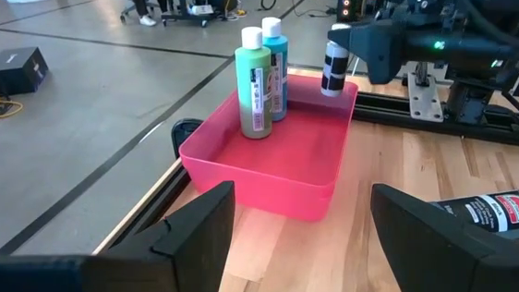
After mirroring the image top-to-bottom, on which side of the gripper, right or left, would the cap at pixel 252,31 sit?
Left.
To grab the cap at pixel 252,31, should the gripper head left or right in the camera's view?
Left.
